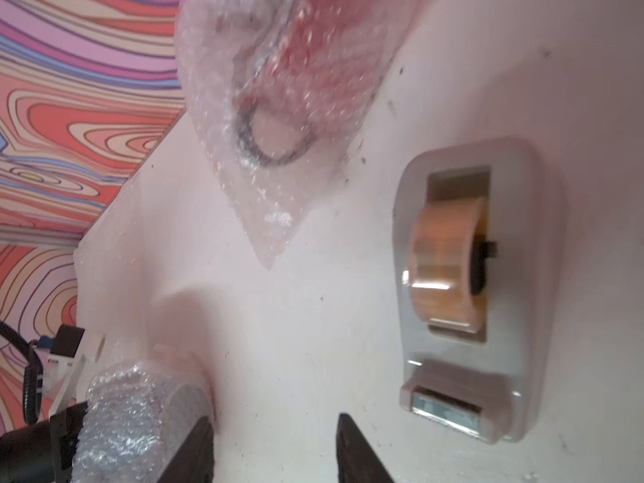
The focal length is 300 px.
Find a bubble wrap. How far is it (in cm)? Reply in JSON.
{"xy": [283, 61], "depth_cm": 16.5}
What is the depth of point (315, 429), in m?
0.221
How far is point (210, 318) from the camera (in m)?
0.330
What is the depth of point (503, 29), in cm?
15.9
